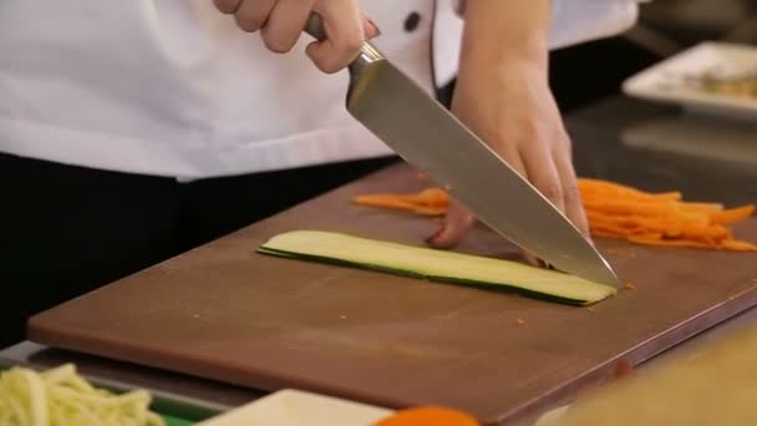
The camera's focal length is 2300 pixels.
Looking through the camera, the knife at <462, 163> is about 1.21 metres away.
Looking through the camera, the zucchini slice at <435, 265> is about 1.22 metres away.
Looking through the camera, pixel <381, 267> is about 1.22 metres away.
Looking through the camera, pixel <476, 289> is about 1.20 metres away.
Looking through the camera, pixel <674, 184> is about 1.48 metres away.
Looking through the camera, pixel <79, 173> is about 1.30 metres away.
